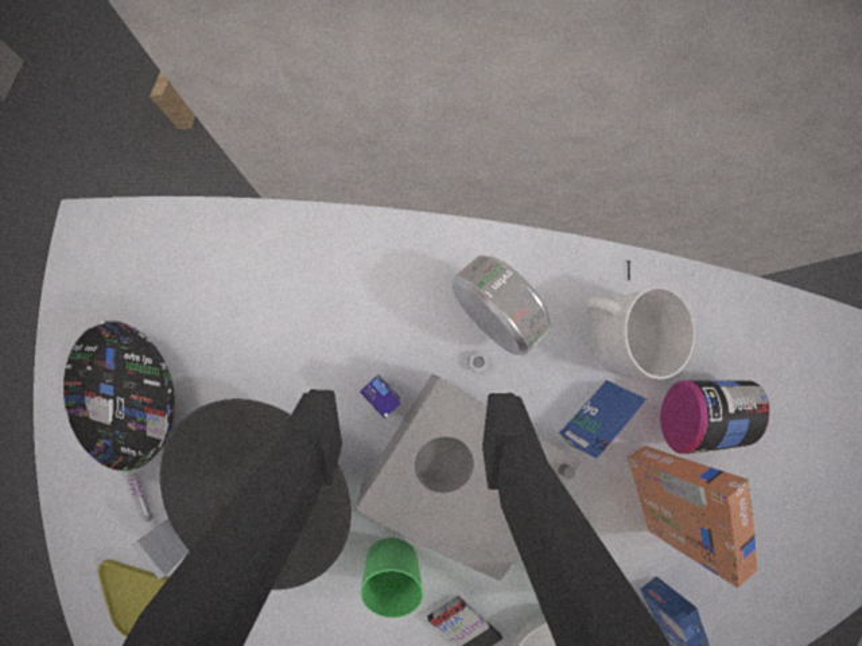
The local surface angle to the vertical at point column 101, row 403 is 90°.
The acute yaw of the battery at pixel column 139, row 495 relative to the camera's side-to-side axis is 74°.
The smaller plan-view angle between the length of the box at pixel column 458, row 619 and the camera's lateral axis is 52°.
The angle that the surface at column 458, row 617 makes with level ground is 0°.
